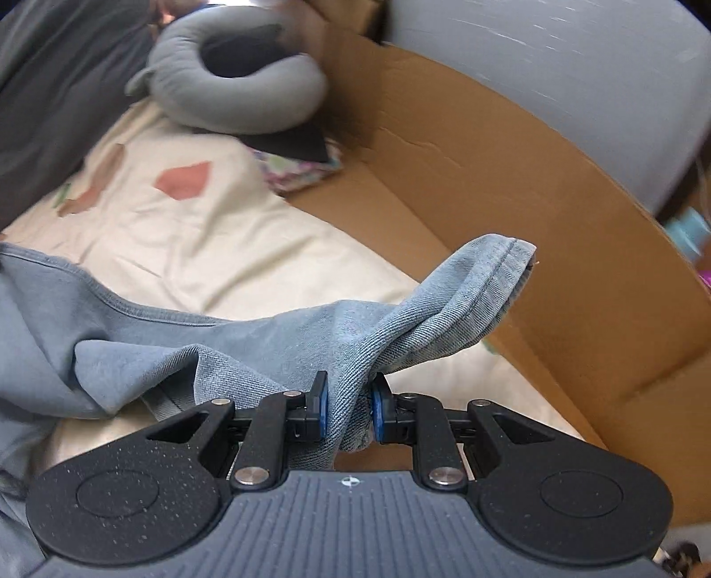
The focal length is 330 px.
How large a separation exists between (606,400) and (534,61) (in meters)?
0.38

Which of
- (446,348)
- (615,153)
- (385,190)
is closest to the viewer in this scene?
(446,348)

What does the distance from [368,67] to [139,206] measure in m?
0.36

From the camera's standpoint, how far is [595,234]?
0.25 m

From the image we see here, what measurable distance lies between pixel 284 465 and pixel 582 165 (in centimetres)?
32.5

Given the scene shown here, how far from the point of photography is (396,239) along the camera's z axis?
0.42 meters

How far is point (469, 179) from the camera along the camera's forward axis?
356mm

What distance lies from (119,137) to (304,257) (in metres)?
0.37

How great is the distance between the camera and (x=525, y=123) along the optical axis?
26.3 centimetres

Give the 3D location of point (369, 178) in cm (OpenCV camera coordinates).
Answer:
(2.2, -19.6, 49.0)

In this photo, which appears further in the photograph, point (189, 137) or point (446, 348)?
point (189, 137)

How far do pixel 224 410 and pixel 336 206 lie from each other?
0.39m

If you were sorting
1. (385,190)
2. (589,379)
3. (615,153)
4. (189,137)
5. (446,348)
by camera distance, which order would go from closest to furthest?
1. (446,348)
2. (615,153)
3. (589,379)
4. (189,137)
5. (385,190)

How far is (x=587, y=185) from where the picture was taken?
9.31 inches

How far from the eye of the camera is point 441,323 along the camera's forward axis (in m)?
0.12

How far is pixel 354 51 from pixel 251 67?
0.505 feet

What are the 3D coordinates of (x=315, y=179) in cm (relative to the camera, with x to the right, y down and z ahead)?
(-5.8, -18.2, 45.9)

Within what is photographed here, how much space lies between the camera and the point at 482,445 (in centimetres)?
7.3

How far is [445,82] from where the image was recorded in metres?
0.31

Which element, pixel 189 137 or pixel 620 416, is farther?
pixel 189 137

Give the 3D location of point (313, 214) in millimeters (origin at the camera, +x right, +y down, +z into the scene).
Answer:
(-55, -119, 424)

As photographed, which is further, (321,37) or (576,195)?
(321,37)

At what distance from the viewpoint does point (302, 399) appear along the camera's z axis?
0.10 meters
